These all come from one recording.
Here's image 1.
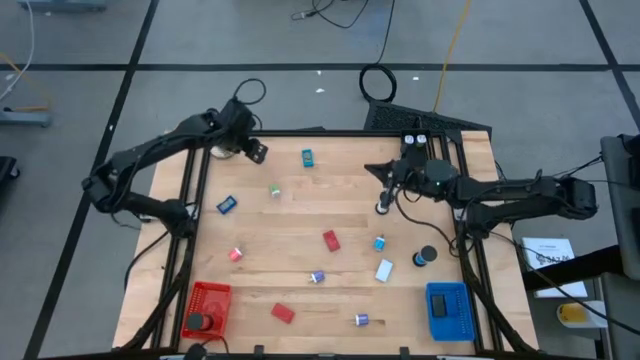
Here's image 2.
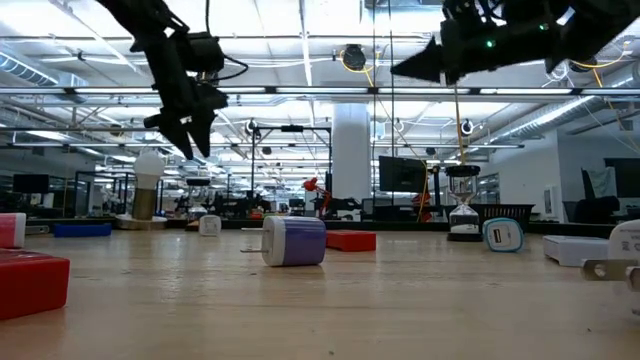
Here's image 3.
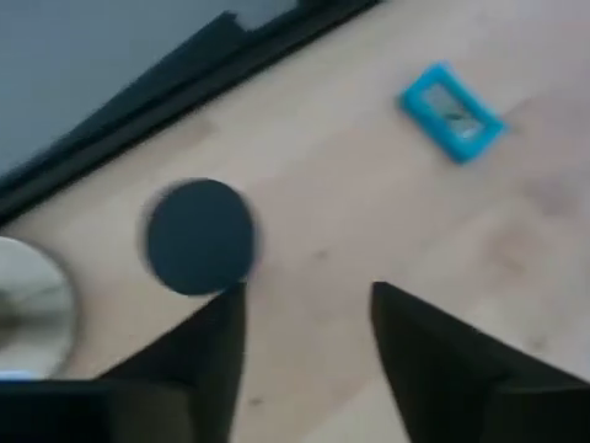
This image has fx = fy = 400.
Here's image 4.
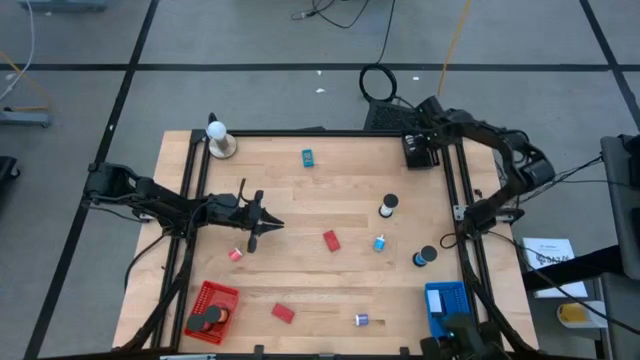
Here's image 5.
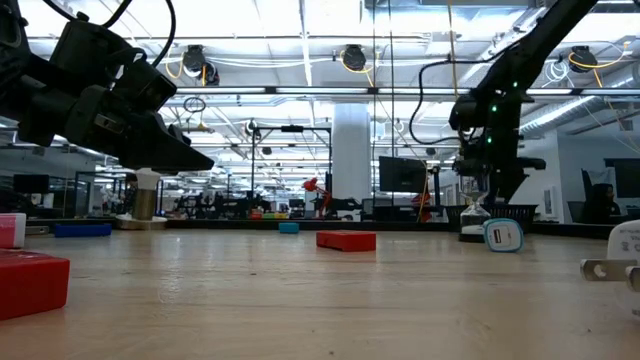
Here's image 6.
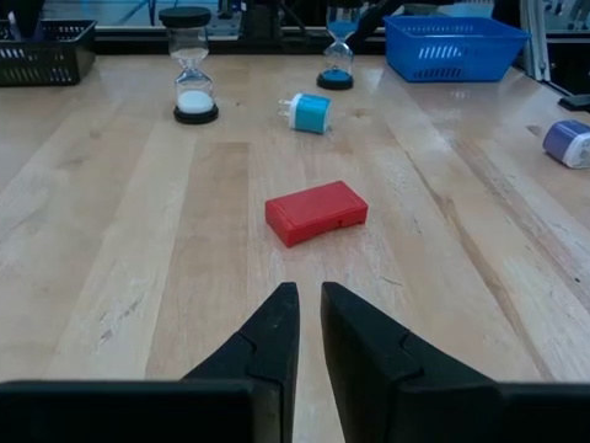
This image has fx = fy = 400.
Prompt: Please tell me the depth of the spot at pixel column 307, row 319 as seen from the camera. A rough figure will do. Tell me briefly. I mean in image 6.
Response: Maybe 21 cm.

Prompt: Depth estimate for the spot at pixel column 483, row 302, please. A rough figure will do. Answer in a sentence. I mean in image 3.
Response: That's 26 cm.

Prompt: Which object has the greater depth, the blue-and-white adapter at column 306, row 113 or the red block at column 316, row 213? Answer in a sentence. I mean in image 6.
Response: The blue-and-white adapter is more distant.

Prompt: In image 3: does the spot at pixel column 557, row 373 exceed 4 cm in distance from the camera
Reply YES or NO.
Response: YES.

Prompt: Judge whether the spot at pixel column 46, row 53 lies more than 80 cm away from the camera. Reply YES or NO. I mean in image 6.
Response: NO.

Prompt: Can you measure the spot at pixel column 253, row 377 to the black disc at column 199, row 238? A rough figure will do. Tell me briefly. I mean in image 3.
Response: About 12 cm apart.

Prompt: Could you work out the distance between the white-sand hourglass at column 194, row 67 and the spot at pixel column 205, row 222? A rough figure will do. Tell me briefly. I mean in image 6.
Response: Just about 19 cm.

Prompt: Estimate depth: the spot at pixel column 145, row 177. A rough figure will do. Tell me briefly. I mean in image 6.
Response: About 31 cm.

